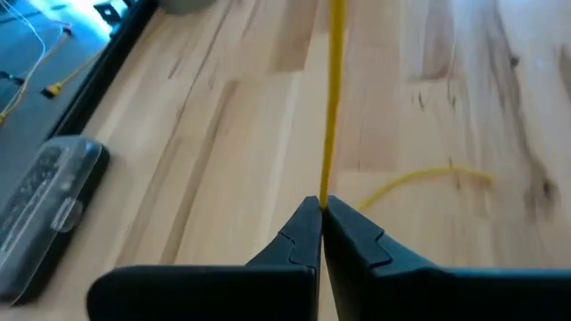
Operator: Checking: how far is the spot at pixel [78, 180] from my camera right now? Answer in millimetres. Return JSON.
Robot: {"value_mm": 281}
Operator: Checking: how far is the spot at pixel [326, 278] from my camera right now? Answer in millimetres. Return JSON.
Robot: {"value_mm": 187}
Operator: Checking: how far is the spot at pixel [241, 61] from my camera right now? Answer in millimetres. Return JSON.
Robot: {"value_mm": 333}
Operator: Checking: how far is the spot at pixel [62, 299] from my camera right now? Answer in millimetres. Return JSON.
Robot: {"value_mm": 243}
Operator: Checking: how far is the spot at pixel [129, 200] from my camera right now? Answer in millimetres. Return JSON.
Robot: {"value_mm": 276}
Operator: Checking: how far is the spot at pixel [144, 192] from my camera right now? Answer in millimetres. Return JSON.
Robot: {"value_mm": 275}
